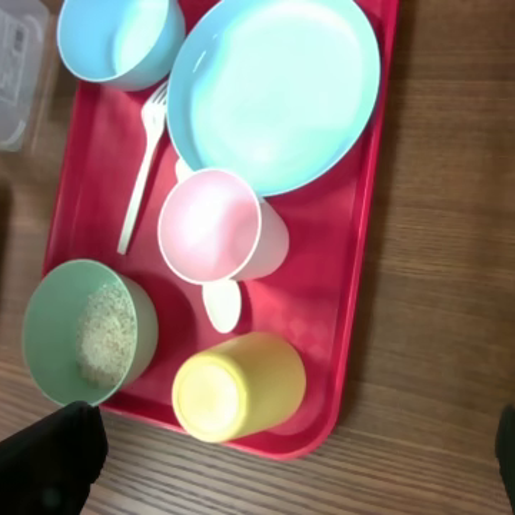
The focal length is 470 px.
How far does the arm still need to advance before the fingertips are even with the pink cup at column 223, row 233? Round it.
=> 26 centimeters
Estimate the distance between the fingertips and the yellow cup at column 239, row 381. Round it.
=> 20 centimeters
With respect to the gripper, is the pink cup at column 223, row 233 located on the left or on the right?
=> left
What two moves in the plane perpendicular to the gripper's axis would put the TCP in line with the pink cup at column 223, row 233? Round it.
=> 6 centimeters left, then 6 centimeters down
